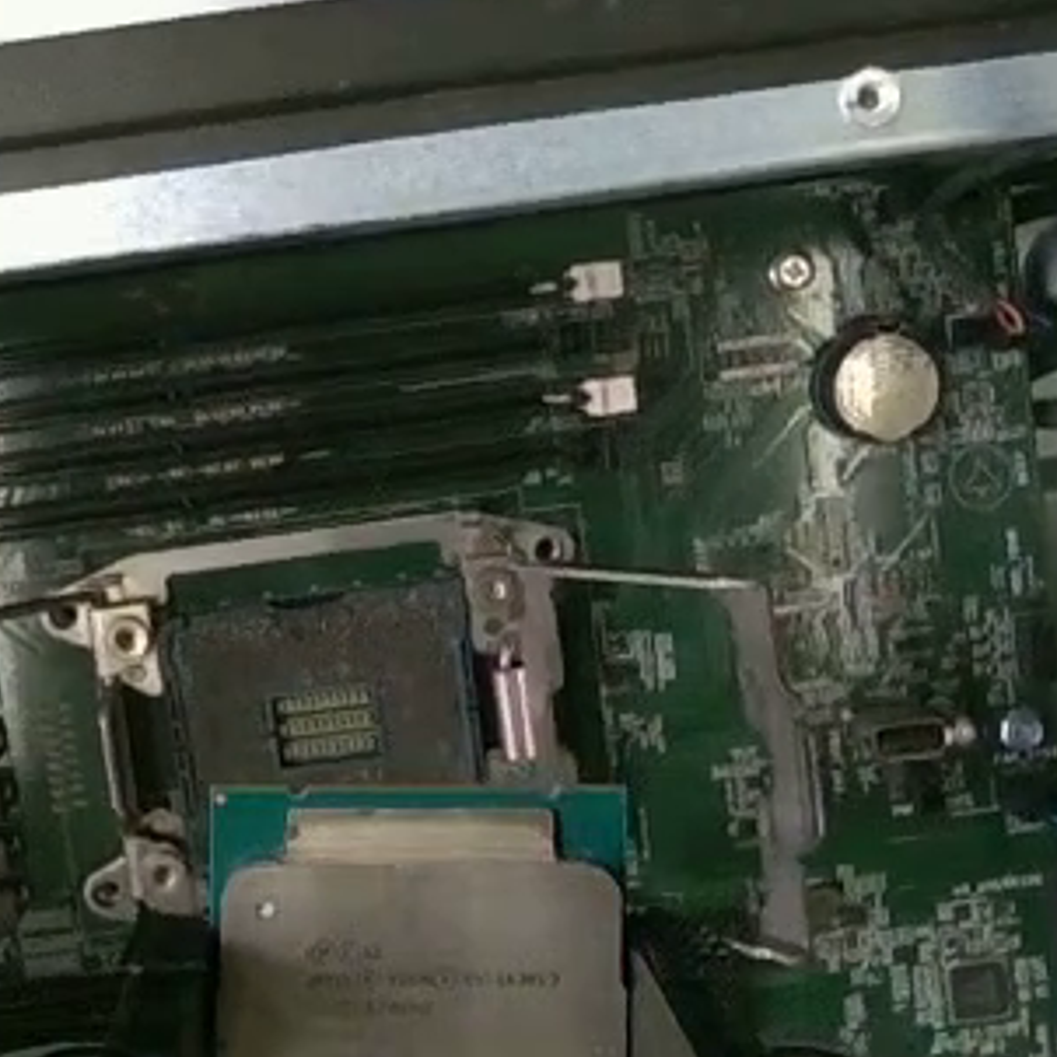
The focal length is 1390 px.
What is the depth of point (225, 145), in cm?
11.6
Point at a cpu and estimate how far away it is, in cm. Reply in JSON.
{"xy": [421, 1030], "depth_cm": 14.8}
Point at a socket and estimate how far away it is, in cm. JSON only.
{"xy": [323, 698], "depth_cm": 27.1}
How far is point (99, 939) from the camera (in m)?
0.276
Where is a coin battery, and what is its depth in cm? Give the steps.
Pixel: (880, 386)
Edges: (814, 373), (942, 391)
Apparent size = sqrt((942 - 814)^2 + (391 - 373)^2) = 129 px
Actual size ≈ 2.4 cm
Depth = focal length * actual size / apparent size = 1390 * 2.4 / 129 = 25.9 cm
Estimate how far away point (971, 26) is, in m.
0.115
